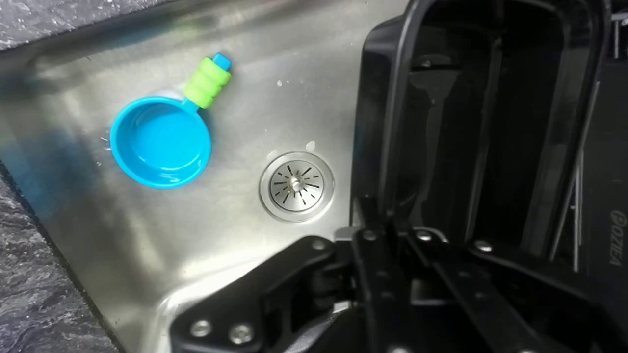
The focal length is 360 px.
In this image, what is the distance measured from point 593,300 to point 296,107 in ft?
1.45

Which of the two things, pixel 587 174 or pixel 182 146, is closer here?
pixel 587 174

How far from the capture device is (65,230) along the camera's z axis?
404mm

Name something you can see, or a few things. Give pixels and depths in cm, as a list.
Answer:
- bowl [162,144]: 48.1 cm
- green handle [207,83]: 41.9 cm
- steel sink [236,205]: 54.5 cm

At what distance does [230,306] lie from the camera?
91 millimetres

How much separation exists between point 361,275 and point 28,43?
352 millimetres

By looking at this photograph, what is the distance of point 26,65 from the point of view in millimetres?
406

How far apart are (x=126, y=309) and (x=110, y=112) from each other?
0.26m

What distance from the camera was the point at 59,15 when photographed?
11.71 inches

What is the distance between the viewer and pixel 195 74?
42.2 centimetres

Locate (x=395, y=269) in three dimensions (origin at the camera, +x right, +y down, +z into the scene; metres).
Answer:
(0.023, 0.026, 0.101)

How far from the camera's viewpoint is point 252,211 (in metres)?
0.55

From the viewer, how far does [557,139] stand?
19.7 centimetres

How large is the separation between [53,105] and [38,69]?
42 mm

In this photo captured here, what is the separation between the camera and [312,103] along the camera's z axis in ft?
1.66

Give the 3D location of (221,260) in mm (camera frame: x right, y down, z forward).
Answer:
(-147, 130, 573)

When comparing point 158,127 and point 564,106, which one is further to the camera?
point 158,127

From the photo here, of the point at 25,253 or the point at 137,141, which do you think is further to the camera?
the point at 137,141
